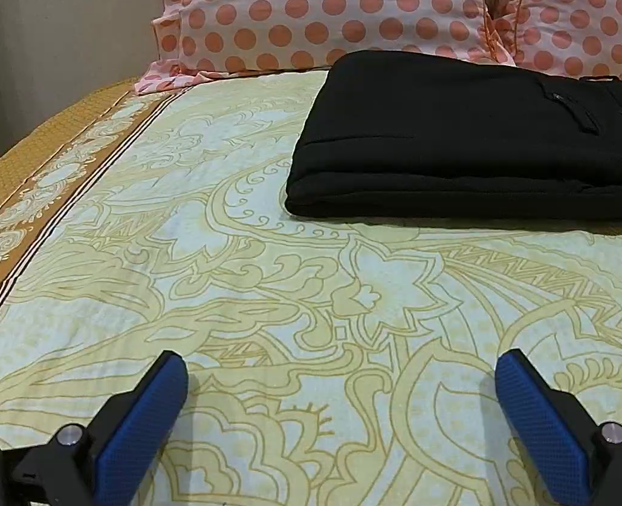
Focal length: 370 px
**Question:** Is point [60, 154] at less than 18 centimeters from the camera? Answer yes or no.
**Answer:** no

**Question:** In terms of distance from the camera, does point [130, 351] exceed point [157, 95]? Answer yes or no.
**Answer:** no

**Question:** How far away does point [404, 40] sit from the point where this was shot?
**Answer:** 38.4 centimeters

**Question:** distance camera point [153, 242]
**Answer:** 17.7 centimeters

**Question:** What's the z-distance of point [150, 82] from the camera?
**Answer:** 44.9 centimeters

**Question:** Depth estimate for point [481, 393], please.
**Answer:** 10.5 centimeters

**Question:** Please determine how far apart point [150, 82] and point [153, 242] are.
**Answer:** 38.8 centimeters

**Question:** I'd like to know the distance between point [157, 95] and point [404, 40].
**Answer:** 31.2 centimeters

